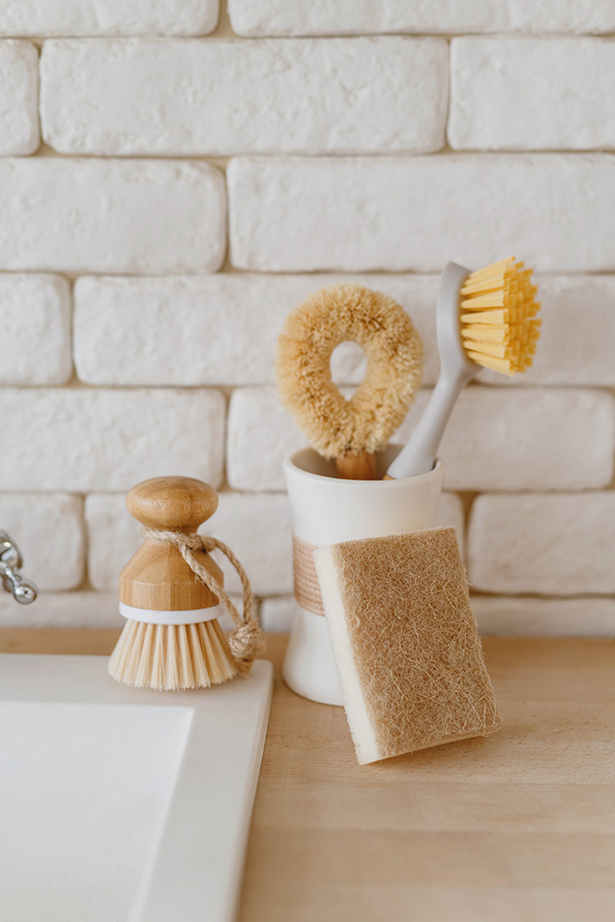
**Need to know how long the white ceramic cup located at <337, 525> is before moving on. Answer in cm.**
12.4 centimetres

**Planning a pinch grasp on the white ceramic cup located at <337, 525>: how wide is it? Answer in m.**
0.064 metres

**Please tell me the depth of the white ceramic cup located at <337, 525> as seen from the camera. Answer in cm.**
56.2 centimetres

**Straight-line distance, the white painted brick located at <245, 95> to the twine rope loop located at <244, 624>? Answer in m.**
0.271 metres

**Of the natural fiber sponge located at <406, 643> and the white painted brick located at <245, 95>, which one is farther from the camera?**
The white painted brick

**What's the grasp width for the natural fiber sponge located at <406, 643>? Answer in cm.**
6.4 centimetres

